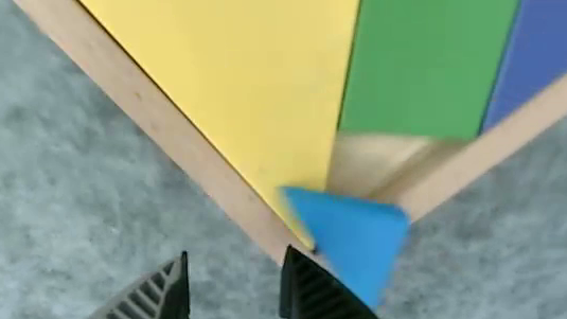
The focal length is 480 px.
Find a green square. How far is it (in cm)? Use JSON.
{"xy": [427, 55], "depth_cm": 10.0}
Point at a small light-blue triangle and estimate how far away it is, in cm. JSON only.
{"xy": [353, 241], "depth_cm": 11.7}
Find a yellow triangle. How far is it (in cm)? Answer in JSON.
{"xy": [242, 67], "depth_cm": 10.3}
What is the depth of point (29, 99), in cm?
12.0
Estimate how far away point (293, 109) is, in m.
0.11
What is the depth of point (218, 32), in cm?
10.0
